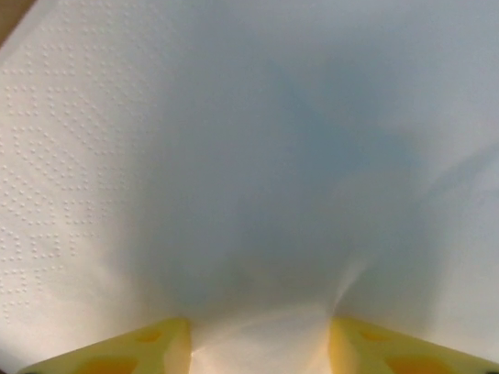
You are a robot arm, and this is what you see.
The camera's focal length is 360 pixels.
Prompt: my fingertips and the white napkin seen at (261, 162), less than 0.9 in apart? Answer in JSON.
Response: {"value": false}

